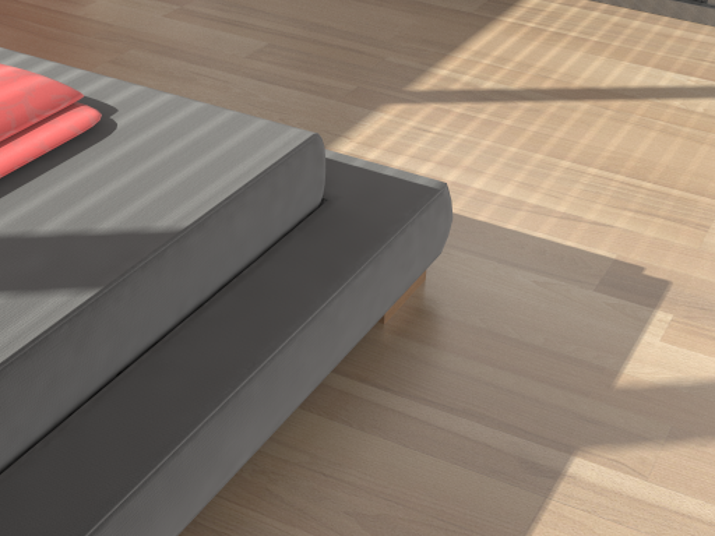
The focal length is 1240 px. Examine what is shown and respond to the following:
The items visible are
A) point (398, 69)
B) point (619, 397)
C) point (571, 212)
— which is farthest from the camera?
point (398, 69)

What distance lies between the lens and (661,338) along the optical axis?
203cm

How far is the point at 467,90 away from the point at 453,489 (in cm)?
138

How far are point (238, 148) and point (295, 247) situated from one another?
0.17 meters

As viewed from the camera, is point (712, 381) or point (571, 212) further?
point (571, 212)

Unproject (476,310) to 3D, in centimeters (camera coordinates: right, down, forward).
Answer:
(20, 7, 208)

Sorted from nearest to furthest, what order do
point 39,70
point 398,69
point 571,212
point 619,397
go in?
1. point 619,397
2. point 39,70
3. point 571,212
4. point 398,69

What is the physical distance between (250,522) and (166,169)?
52 centimetres

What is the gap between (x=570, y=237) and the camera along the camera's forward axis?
90.5 inches

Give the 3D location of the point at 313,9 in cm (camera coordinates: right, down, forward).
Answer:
(-12, -69, 329)

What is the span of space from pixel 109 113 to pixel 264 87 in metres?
0.92

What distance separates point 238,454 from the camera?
160 cm

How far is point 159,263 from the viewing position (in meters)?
1.61

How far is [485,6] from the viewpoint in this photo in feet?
11.1

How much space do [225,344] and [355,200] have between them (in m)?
0.44

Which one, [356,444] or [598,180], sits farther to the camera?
[598,180]

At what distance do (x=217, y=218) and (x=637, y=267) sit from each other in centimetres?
87

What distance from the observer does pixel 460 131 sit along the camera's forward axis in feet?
8.76

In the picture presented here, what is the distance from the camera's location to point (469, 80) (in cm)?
292

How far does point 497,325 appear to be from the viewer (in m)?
2.04

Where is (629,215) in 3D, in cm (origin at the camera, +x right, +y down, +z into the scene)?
(53, -10, 238)

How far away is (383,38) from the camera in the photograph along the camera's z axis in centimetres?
313

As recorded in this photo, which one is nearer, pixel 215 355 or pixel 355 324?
pixel 215 355
